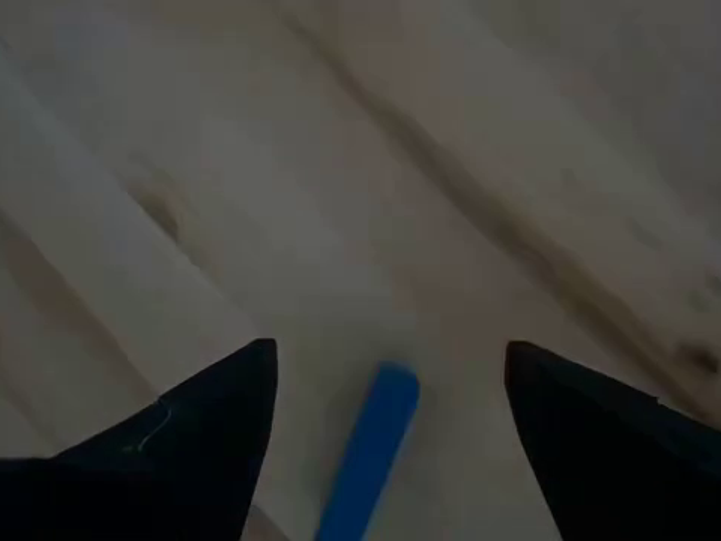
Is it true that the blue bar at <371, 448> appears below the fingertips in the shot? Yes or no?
Yes.

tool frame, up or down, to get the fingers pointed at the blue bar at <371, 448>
Down.

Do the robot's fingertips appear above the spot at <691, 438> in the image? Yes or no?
Yes.

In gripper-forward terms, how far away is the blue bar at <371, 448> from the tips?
About 44mm.

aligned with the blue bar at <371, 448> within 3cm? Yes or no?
No

